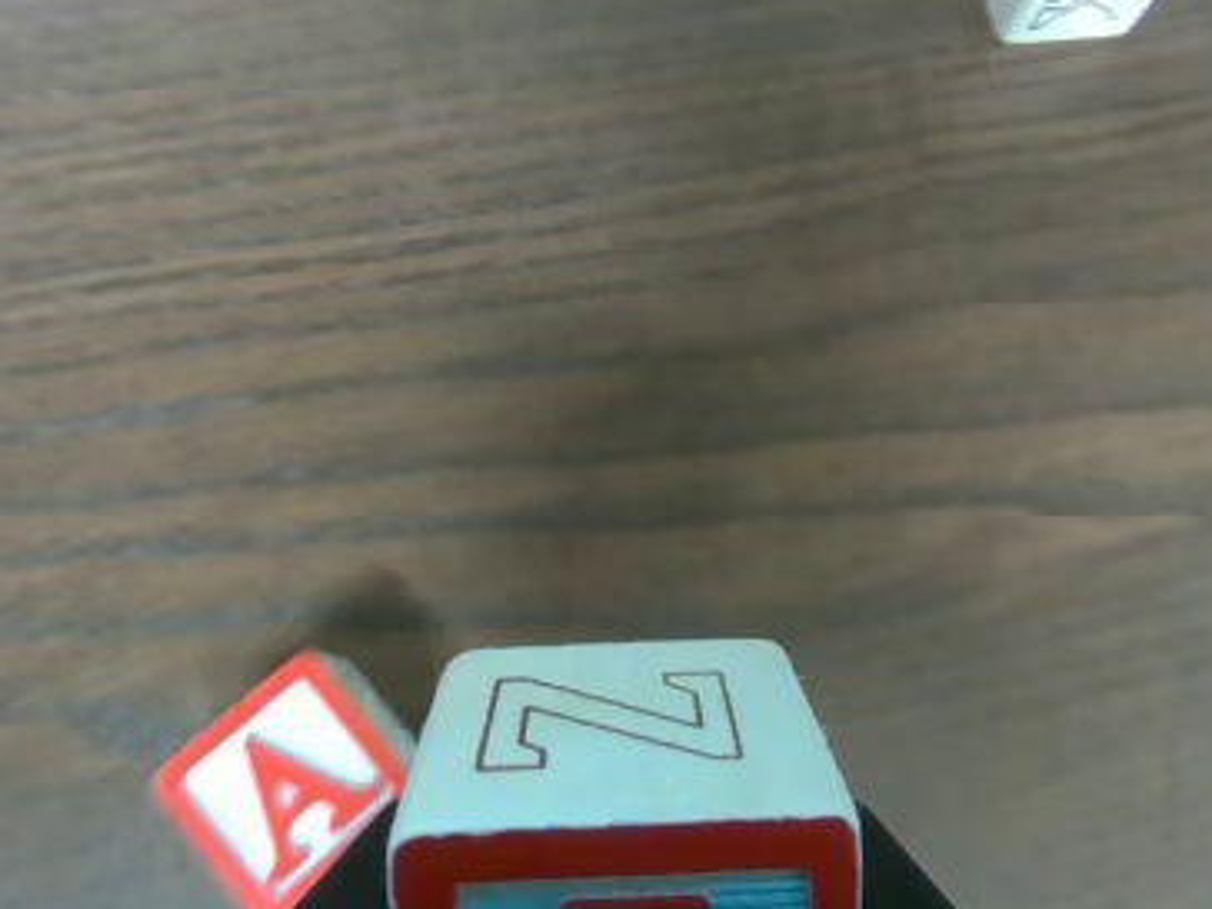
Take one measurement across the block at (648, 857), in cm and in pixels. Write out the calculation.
Actual span ≈ 3.0 cm
Edges: (391, 857), (857, 857)
Span in pixels = 857 - 391 = 466 px
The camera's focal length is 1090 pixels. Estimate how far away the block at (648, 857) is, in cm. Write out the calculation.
Distance from the camera = focal length · actual span / span in pixels = 1090 · 3.0 / 466 = 7.0 cm
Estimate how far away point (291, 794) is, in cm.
15.7
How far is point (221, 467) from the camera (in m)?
0.198
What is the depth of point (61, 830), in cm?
18.2
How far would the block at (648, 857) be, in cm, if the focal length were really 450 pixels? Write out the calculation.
Distance from the camera = focal length · actual span / span in pixels = 450 · 3.0 / 466 = 2.9 cm
